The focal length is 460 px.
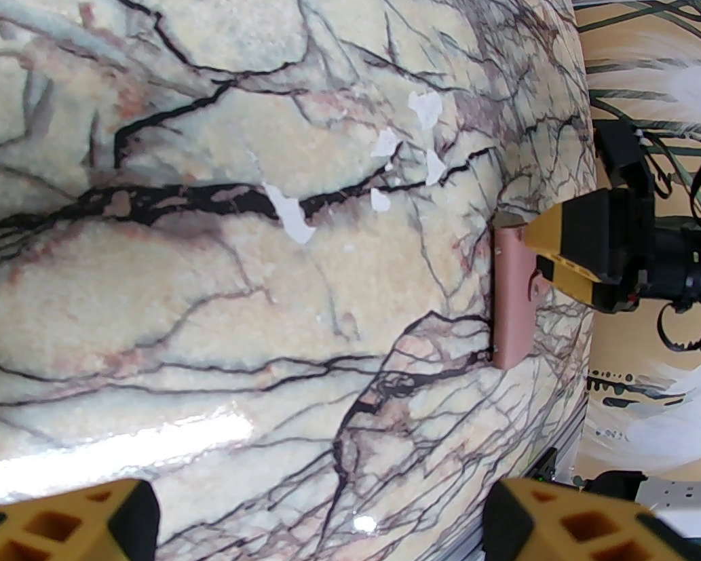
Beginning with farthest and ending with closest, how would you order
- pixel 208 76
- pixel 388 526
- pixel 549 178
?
pixel 549 178 > pixel 388 526 > pixel 208 76

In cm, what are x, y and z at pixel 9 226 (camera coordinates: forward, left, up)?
(10.1, 9.7, 1.6)

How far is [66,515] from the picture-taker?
0.063m

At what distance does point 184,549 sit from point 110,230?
0.419ft

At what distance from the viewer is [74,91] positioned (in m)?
0.111

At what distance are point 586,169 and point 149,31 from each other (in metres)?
0.603

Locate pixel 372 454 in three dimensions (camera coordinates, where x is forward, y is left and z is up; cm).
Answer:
(23.4, -1.3, -9.5)

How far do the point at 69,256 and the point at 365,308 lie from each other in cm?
13.9

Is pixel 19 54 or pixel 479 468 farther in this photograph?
pixel 479 468

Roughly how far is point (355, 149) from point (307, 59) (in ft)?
0.159

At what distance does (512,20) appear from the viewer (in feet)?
1.185

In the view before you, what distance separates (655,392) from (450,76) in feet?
2.153

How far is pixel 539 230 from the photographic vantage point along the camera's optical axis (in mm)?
294

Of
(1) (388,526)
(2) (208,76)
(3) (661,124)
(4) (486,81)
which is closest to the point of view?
(2) (208,76)

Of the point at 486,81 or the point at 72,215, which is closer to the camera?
the point at 72,215

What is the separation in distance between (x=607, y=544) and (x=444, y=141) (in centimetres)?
24.5

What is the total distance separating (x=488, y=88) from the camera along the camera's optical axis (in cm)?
31.2

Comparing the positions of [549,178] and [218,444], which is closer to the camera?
[218,444]

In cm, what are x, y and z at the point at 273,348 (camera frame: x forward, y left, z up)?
(17.9, 3.1, -2.7)

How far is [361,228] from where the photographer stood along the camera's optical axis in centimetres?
21.3

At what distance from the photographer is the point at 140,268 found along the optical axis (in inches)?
5.31

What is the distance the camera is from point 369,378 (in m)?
0.225

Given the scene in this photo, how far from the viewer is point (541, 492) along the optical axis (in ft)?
0.261
